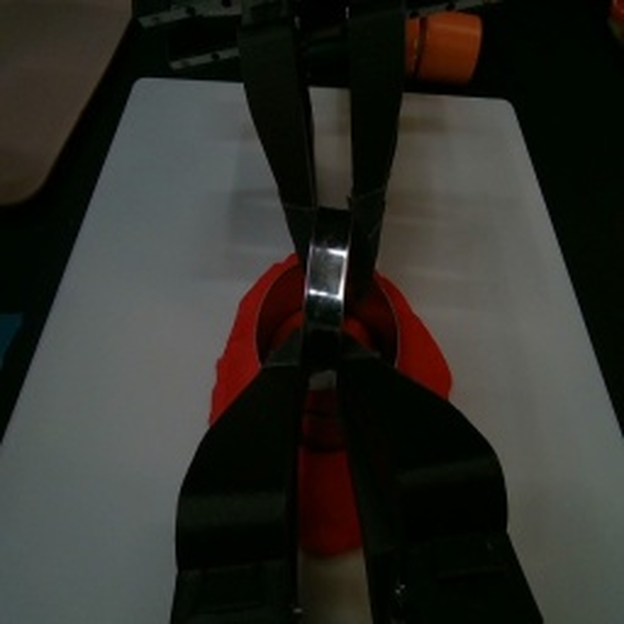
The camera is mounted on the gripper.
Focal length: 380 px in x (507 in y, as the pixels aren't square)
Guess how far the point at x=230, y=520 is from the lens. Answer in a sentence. The distance between the lens and the point at x=230, y=520 is 70 millimetres.
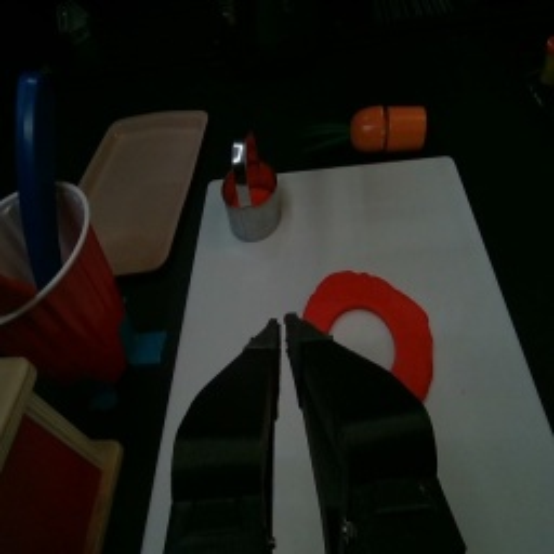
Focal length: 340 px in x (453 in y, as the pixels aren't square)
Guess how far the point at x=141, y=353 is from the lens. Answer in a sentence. The distance between the lens and the point at x=141, y=353 is 311 millimetres.
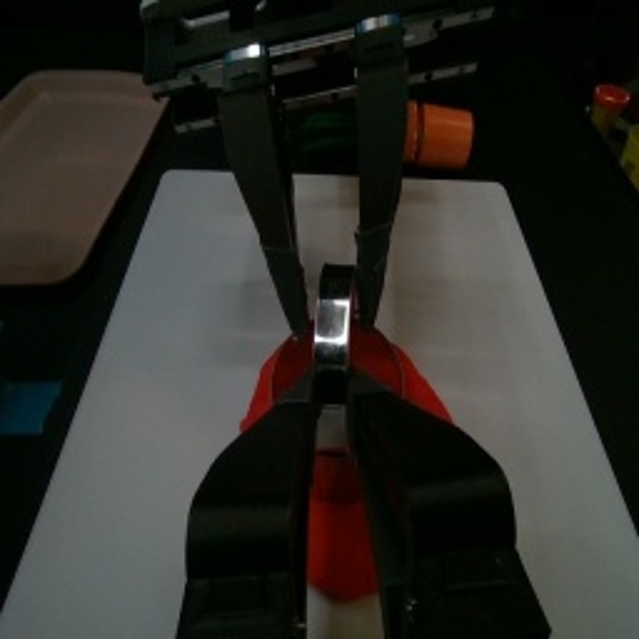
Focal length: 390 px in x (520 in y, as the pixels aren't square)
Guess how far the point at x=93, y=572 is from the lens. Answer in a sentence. The distance between the lens and the point at x=93, y=572 is 180 millimetres.
